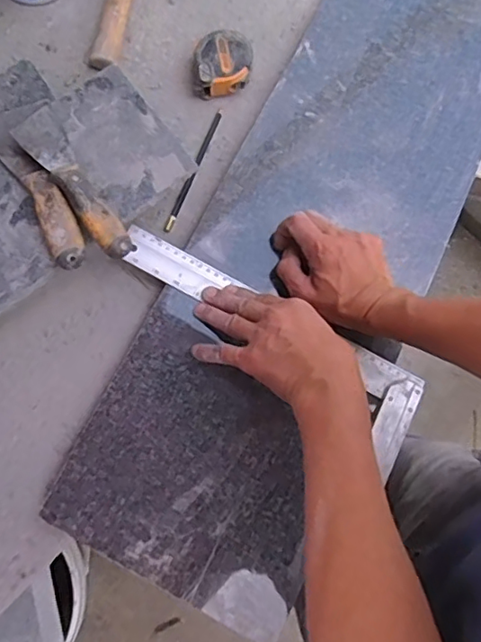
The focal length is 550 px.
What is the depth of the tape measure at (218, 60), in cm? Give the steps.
Edge pixels: (221, 30), (221, 97)
Physical span: about 8.1 cm
Span in the image = 97 - 30 = 67 px
Depth = focal length * physical span / span in the image = 550 * 8.1 / 67 = 66.5 cm
